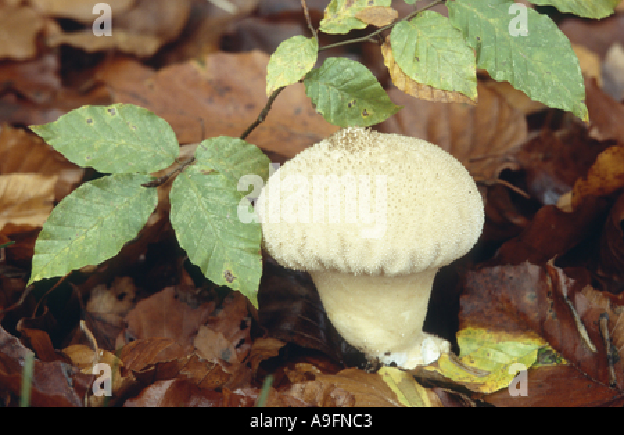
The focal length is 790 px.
Question: Planning a pinch grasp: is the puffball mushroom at <373, 233> narrower than the 12 cm finger gap? (Y/N)
Answer: Y

Question: How far is the green leaf cluster at <136, 201> from me, looking through this camera? A rough figure will do.
Answer: 27 cm

Question: Tell me how far into the scene the puffball mushroom at <373, 233> sits, measured from the camera. A rough figure will do.
Answer: 26 cm

